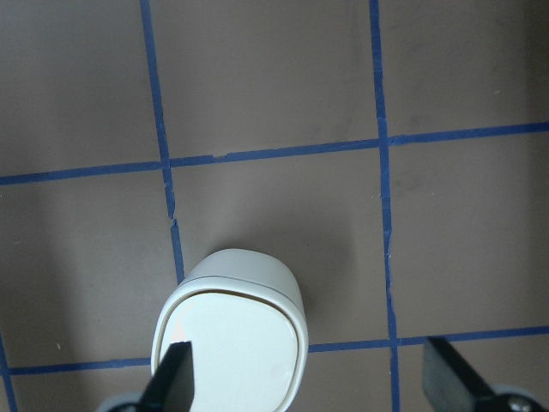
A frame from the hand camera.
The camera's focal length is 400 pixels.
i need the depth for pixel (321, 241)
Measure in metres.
0.456 m
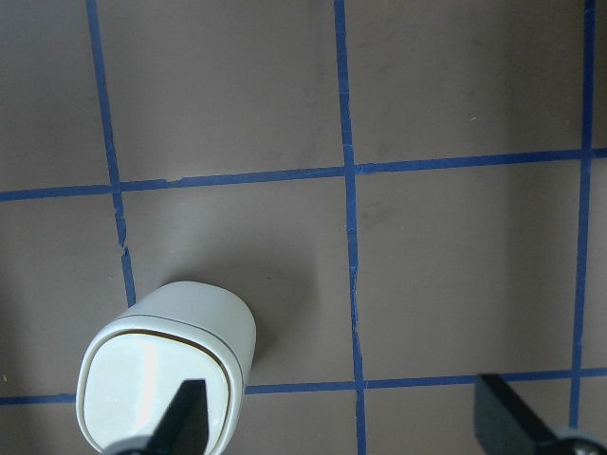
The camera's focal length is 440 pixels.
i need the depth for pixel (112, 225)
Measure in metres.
0.463 m
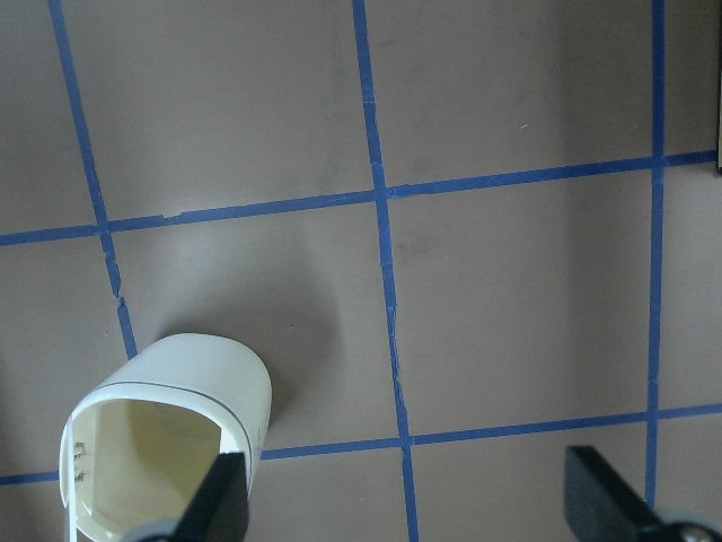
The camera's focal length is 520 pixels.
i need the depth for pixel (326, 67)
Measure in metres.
0.420 m
